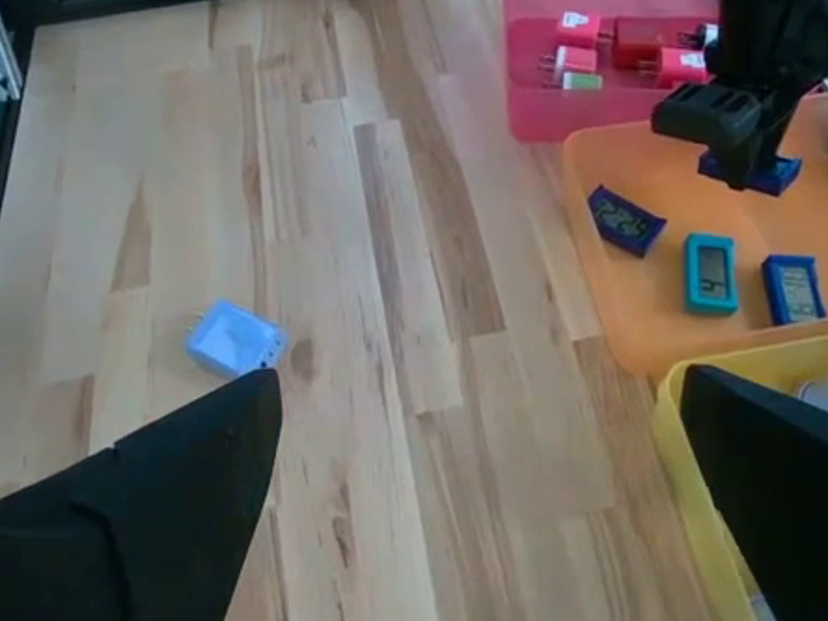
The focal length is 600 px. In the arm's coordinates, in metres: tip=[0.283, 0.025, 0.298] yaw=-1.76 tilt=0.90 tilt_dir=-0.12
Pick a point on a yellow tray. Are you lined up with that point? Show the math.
Yellow tray: pixel (780, 366)
Spot straight below the gripper: (495, 569)
Gap right in the picture ≈ 0.192 m
Gap up in the picture ≈ 0.116 m
Picture right, in the arm's axes = (cos(yaw), sin(yaw)) = (cos(-1.76), sin(-1.76)) = (-0.188, -0.982)
Picture up, in the arm's axes = (-sin(yaw), cos(yaw)) = (0.982, -0.188)
Move = gap right · picture right + gap up · picture up = 0.192 · (-0.188, -0.982) + 0.116 · (0.982, -0.188) = (0.078, -0.210) m
Goal = tip + move = (0.283, 0.025) + (0.078, -0.210) = (0.361, -0.185) m
Length of the move = √(0.078² + (-0.210)²) = 0.224 m
Lined up (within 0.02 m)? 0.224 ≥ 0.02, so no
